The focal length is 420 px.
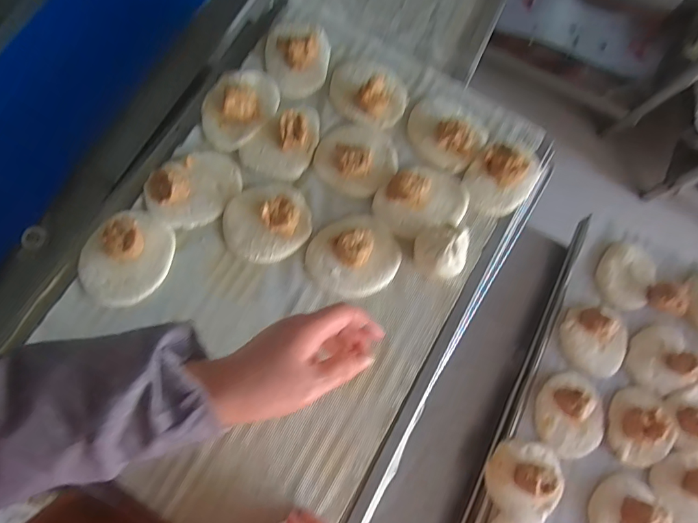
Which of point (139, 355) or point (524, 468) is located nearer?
point (139, 355)

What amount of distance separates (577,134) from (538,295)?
51.05 inches

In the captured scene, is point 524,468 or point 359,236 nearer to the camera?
point 359,236

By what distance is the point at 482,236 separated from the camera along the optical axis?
1.675ft

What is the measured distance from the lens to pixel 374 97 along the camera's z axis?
0.50 meters

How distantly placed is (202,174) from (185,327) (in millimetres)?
225

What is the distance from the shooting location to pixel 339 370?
31.4 centimetres

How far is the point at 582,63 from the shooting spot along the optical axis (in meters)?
1.57

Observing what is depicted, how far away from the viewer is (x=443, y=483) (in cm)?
58.6

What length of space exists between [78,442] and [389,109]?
45.7 centimetres

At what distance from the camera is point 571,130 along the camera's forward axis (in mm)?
1692

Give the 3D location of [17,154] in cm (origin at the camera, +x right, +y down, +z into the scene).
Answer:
(-57.0, -18.5, 67.2)

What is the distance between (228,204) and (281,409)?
0.26m

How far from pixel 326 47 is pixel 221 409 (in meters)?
0.45

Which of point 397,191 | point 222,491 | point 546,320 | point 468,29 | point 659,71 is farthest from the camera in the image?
point 659,71

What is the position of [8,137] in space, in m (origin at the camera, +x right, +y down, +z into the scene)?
(-0.557, -0.203, 0.638)

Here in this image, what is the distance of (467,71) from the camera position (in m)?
0.85

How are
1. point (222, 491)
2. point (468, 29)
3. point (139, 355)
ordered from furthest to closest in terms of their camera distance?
1. point (468, 29)
2. point (222, 491)
3. point (139, 355)

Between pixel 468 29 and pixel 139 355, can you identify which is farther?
pixel 468 29

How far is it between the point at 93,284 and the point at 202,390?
0.24 meters

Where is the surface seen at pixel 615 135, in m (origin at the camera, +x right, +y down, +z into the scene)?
(0.926, -0.443, 1.598)

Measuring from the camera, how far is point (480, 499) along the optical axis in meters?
0.53

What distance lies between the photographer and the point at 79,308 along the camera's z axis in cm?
42.6
